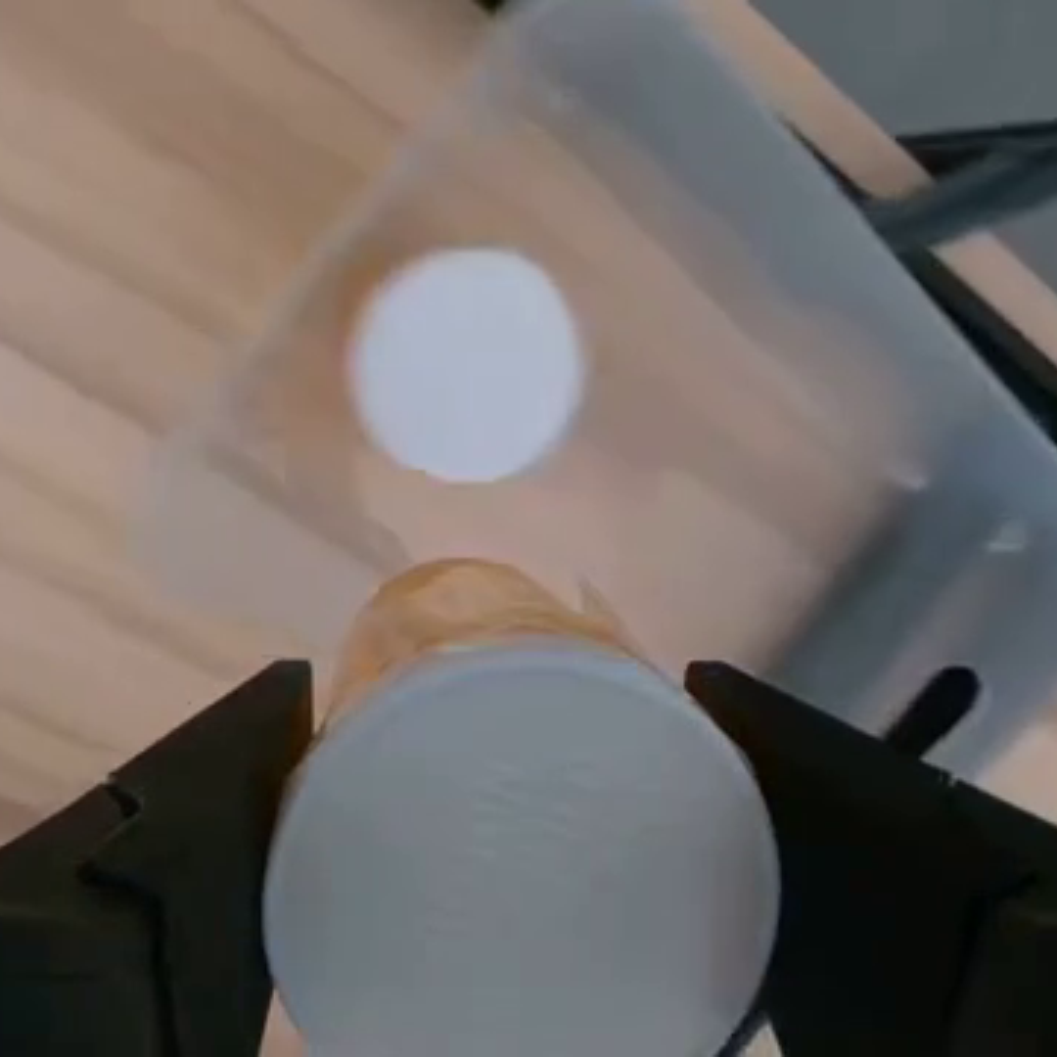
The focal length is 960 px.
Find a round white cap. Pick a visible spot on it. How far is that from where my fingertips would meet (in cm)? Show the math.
Where the fingertips would meet: pixel (513, 694), depth ≈ 10.9 cm
Round white cap: pixel (468, 368), depth ≈ 18.4 cm
Forward = object depth − fingertip depth = 18.4 − 10.9 = 7.5 cm
Right of the fingertips ≈ -0.1 cm
Down from the fingertips ≈ -5.0 cm
Total distance = √(forward² + right² + down²) = √(7.5² + (-0.1)² + (-5.0)²) = 9.0 cm
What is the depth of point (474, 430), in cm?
18.8
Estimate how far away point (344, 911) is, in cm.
8.0
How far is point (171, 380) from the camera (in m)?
0.245
